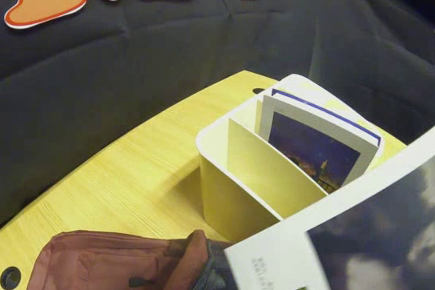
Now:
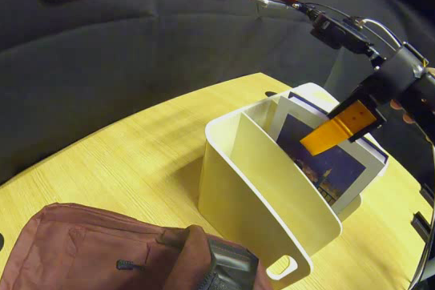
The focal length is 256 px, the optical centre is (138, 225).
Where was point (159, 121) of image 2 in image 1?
[152, 136]
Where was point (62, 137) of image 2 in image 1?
[61, 165]
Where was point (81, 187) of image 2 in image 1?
[87, 213]
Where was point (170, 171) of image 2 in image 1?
[171, 185]
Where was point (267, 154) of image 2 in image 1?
[260, 155]
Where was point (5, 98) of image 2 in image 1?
out of view
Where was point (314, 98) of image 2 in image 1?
[298, 91]
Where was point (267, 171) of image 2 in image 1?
[264, 171]
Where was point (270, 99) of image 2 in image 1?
[256, 98]
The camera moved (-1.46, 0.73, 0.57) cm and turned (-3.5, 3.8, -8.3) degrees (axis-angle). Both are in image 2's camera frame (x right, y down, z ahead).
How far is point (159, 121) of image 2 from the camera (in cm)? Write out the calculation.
Match in image 1: (152, 136)
Lens distortion: too large to triangulate
Depth ≈ 56.4 cm
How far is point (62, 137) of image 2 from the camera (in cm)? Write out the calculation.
Match in image 1: (61, 165)
Lens distortion: too large to triangulate
Depth ≈ 47.5 cm
